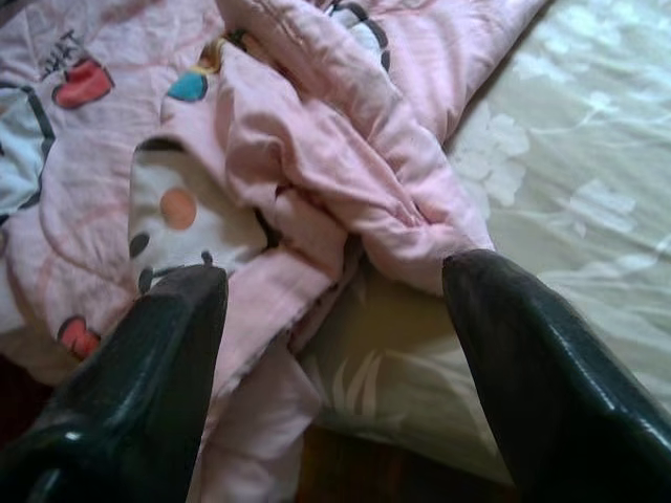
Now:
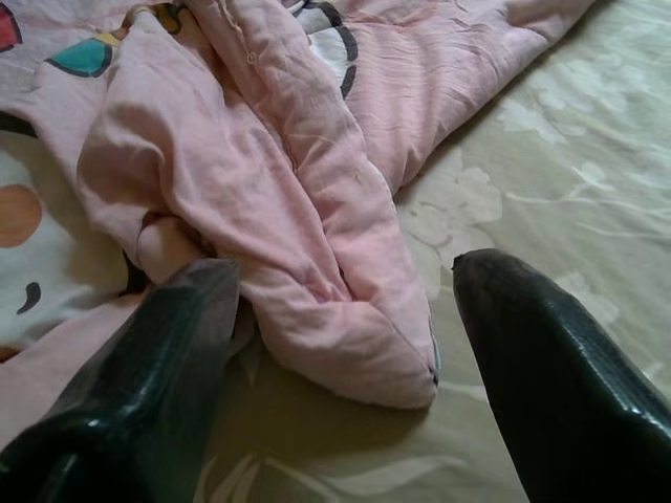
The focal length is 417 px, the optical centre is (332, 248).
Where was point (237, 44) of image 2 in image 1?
[302, 54]
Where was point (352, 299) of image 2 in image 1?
[429, 224]
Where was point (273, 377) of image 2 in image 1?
[379, 295]
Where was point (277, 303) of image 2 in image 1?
[382, 231]
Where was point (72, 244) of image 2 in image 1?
[221, 221]
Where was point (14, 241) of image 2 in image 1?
[184, 225]
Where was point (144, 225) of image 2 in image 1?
[276, 196]
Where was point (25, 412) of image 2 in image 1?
[233, 328]
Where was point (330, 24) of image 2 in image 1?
[359, 20]
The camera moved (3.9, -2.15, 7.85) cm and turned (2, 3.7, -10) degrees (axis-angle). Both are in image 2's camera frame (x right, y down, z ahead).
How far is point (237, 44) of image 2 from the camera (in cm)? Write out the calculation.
In image 1: (302, 54)
Lens distortion: small
With the camera's turn undone = (302, 54) rotated by (-2, -3.7, 10) degrees = (308, 66)
Disparity in x = 308 − 237 = 71 px
Pixels from centre = 308 − 332 = -24 px
Depth = (focal length × move right − pixels from centre × move ahead) ÷ disparity = (417 × 3.9 − (-24) × 7.85) ÷ 71 = (1626.3 − (-188.4)) ÷ 71 = 1814.7 ÷ 71 = 25.6 cm
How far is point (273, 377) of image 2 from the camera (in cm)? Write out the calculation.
In image 1: (379, 295)
Lens distortion: small
With the camera's turn undone = (379, 295) rotated by (-2, -3.7, 10) degrees = (342, 315)
Disparity in x = 342 − 273 = 69 px
Pixels from centre = 342 − 332 = 10 px
Depth = (focal length × move right − pixels from centre × move ahead) ÷ disparity = (417 × 3.9 − 10 × 7.85) ÷ 69 = (1626.3 − 78.5) ÷ 69 = 1547.8 ÷ 69 = 22.4 cm
